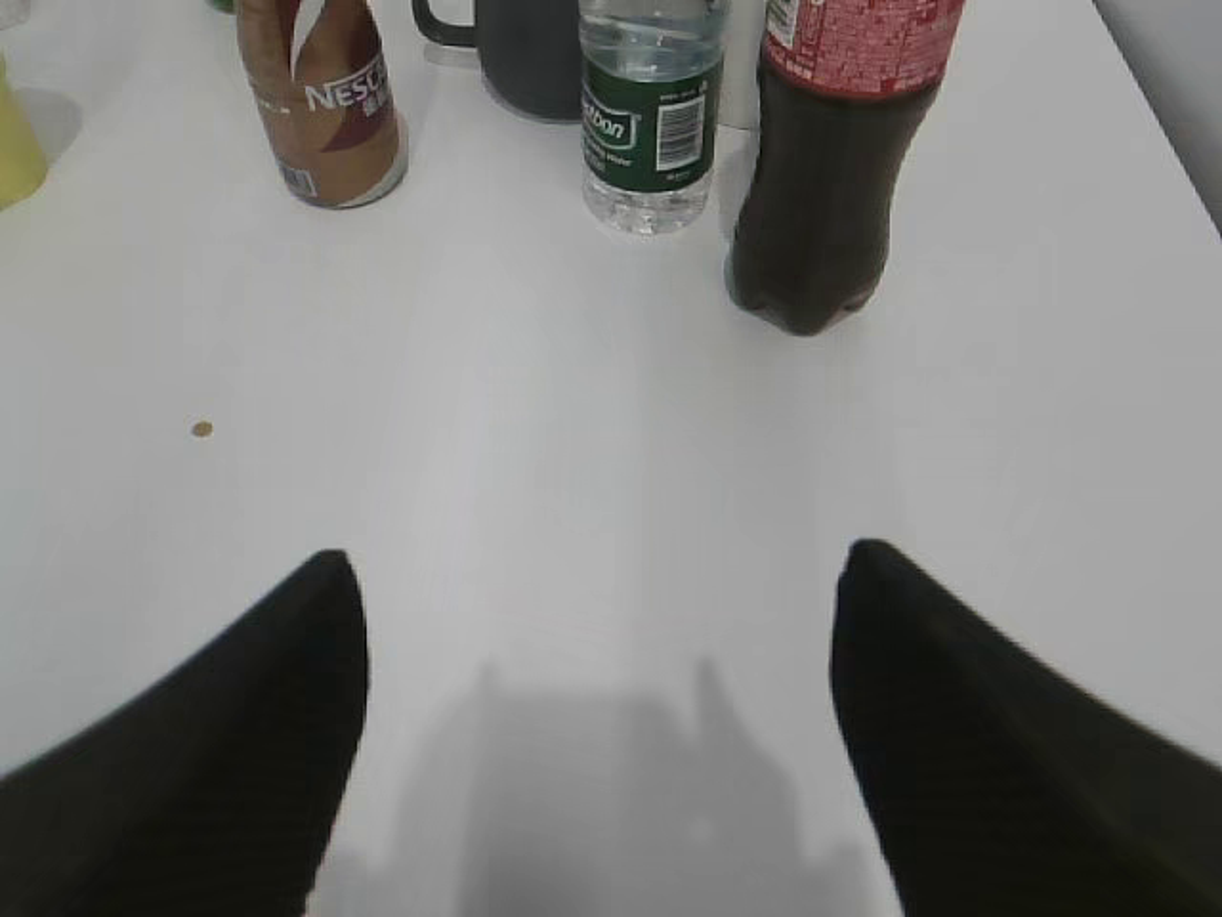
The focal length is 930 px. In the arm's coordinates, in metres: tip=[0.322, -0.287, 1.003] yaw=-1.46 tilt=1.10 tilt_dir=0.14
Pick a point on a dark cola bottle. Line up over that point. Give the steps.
Dark cola bottle: at (835, 155)
Where the gripper would land: (635, 897)
Offset right in the image: about 0.073 m
Offset up in the image: about 0.196 m
Image right, in the arm's axes = (cos(yaw), sin(yaw)) = (cos(-1.46), sin(-1.46)) = (0.111, -0.994)
Image up, in the arm's axes = (-sin(yaw), cos(yaw)) = (0.994, 0.111)
Move = offset right * image right + offset up * image up = 0.073 * (0.111, -0.994) + 0.196 * (0.994, 0.111) = (0.203, -0.051) m
New position = tip + move = (0.322, -0.287) + (0.203, -0.051) = (0.525, -0.338) m
Distance to move = sqrt(0.203^2 + (-0.051)^2) = 0.209 m
Lined up before moving (within 0.02 m)? 0.209 >= 0.02, so no
